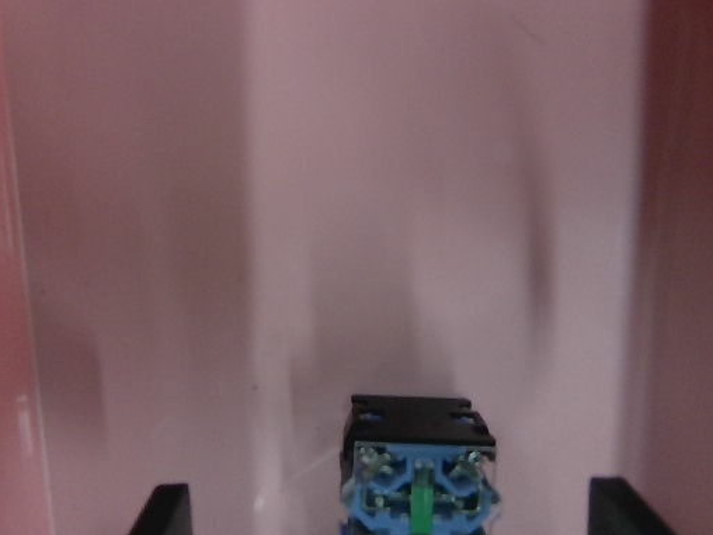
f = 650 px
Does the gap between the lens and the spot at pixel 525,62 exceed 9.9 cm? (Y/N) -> Y
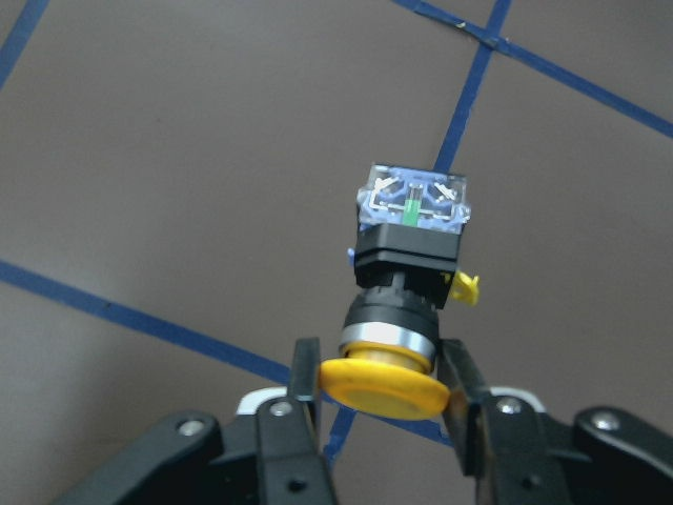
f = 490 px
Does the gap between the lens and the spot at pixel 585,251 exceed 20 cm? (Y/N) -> Y
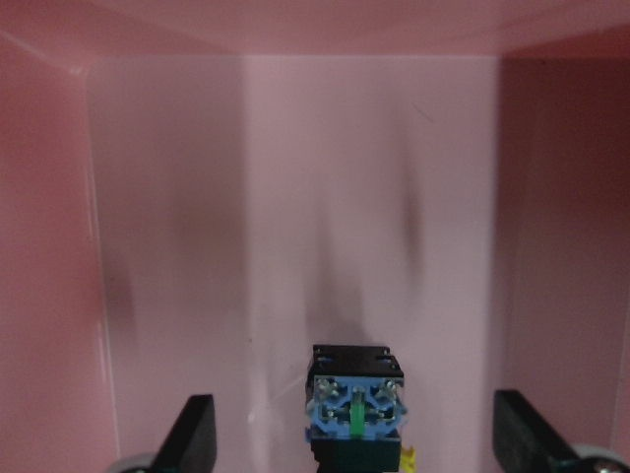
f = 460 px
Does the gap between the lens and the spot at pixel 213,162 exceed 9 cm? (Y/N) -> Y
